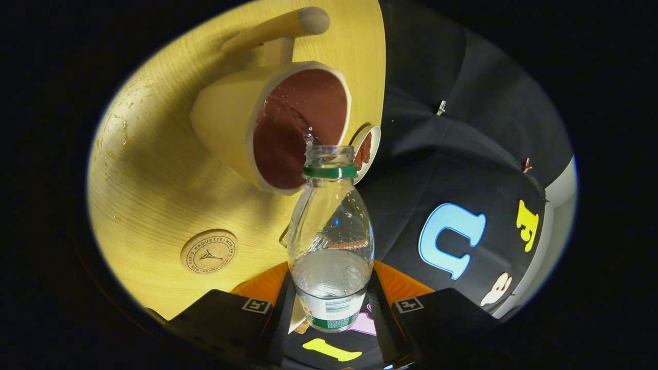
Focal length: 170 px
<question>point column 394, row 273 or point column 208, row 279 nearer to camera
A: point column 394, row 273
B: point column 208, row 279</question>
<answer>A</answer>
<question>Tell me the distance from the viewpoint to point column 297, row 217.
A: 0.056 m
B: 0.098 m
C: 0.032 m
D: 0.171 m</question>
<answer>B</answer>
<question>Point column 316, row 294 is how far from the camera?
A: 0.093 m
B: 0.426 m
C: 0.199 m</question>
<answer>A</answer>
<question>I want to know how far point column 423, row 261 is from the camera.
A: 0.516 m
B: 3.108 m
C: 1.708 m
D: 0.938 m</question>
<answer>A</answer>
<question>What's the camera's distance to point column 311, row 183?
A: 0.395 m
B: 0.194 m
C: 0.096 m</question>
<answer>C</answer>
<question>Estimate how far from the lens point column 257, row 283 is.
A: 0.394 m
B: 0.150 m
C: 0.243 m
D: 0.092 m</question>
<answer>D</answer>
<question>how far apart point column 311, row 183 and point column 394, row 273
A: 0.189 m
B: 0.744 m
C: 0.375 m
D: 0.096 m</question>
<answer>D</answer>
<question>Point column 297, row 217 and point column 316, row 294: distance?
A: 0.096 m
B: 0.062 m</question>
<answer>B</answer>
